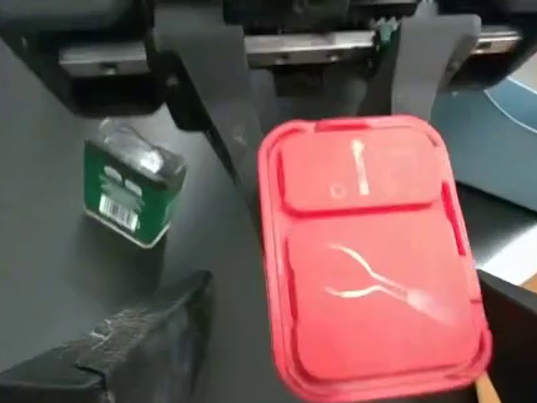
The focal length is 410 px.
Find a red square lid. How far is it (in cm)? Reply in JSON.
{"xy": [381, 336], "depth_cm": 8.0}
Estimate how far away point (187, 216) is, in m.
0.33
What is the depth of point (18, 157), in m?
0.30
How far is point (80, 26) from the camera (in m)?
0.12
